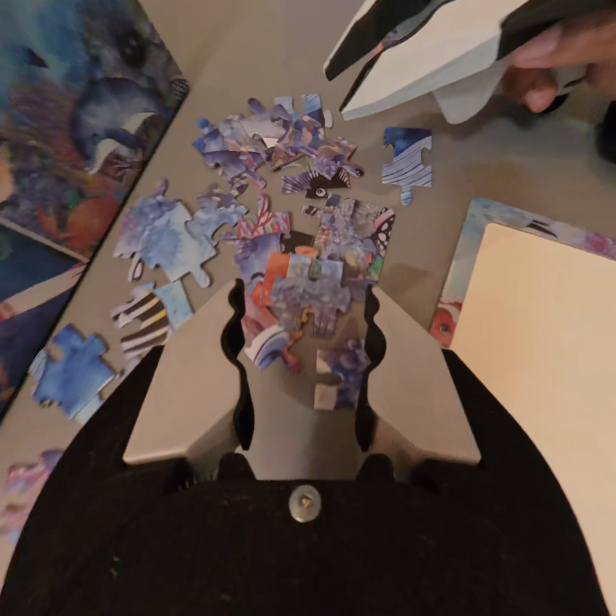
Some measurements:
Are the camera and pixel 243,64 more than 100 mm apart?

yes

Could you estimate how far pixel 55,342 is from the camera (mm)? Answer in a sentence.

Seen from the camera, pixel 55,342 lies at a depth of 173 mm.

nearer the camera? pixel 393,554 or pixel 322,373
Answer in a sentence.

The nearer to the camera, of pixel 393,554 and pixel 322,373, is pixel 393,554.

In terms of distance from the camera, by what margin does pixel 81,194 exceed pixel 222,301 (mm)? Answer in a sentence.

The depth of pixel 81,194 minus the depth of pixel 222,301 comes out to 55 mm.

